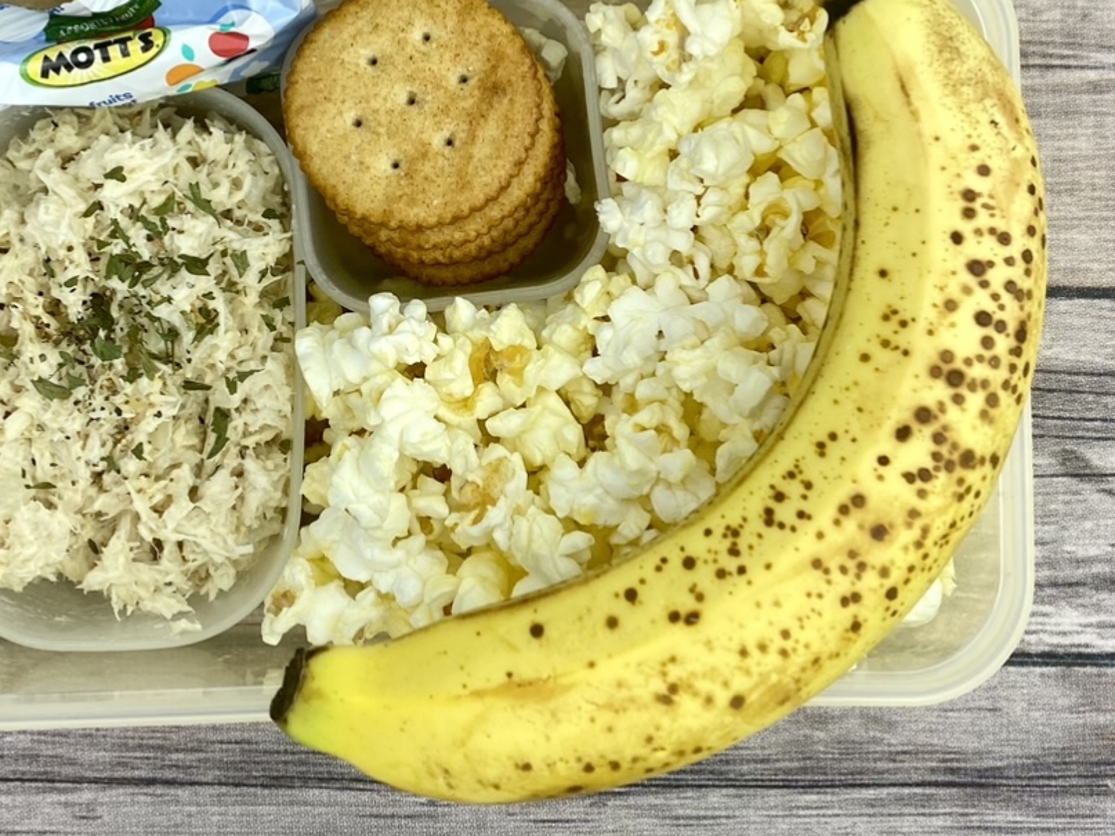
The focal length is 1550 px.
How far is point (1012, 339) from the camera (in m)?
0.24
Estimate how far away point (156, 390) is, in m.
0.29
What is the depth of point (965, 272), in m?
0.24
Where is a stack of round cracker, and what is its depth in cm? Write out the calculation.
Position in the image: (427, 130)
Opposite edges: (347, 2), (511, 267)
Size in pixels = √((511 - 347)² + (267 - 2)²) = 312 px
Physical size ≈ 5.7 cm
Distance = focal length · physical size / size in pixels = 1550 · 5.7 / 312 = 28.3 cm
